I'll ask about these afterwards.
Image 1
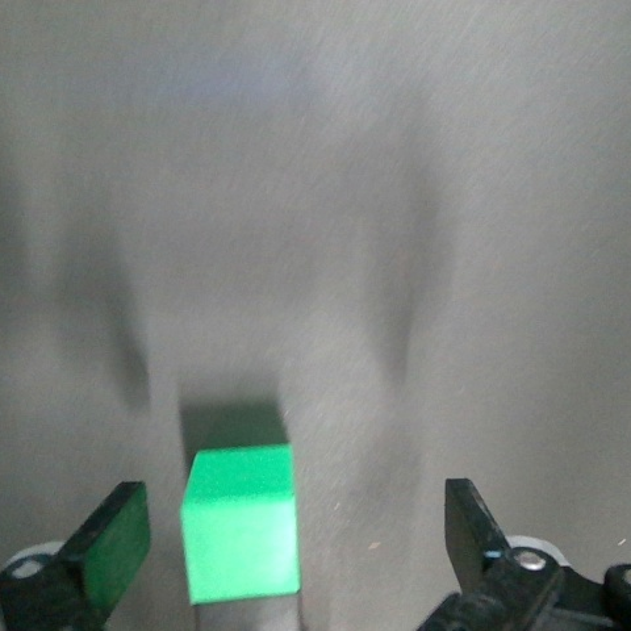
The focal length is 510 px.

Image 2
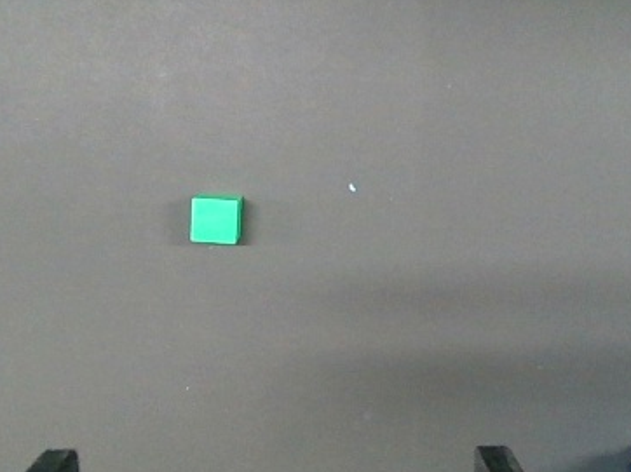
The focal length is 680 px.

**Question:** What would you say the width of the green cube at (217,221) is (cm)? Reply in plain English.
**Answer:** A gripper closing on the green cube at (217,221) needs an opening of about 4.4 cm.

